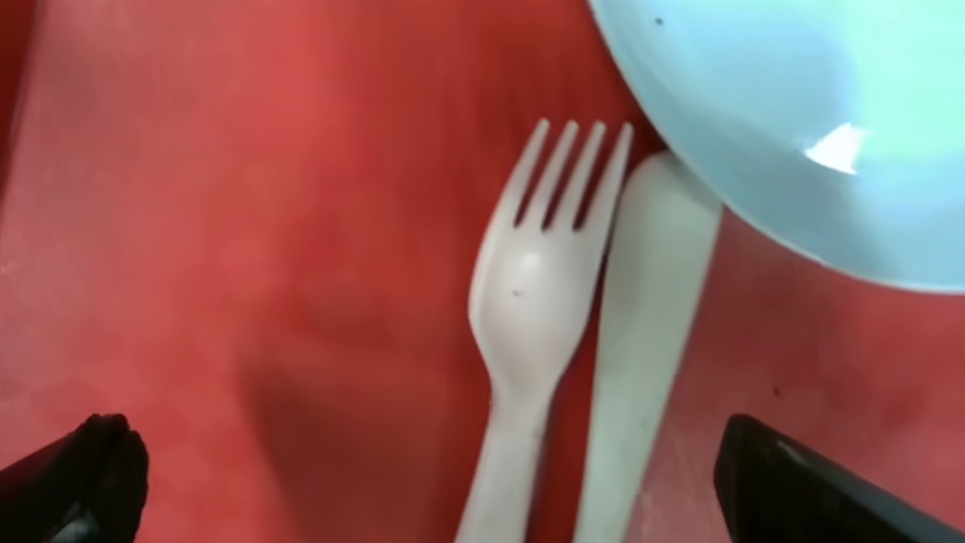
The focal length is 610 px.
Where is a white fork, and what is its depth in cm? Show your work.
Position in the image: (534, 308)
Endpoints: (470, 329), (572, 354)
Apparent size = sqrt((572 - 470)**2 + (354 - 329)**2) = 105 px
Real size ~ 2.3 cm
Depth = focal length * real size / apparent size = 610 * 2.3 / 105 = 13.4 cm
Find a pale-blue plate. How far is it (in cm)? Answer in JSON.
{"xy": [806, 64], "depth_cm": 11.7}
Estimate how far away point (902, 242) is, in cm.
12.1
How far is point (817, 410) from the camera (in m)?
0.152
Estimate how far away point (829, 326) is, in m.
0.143
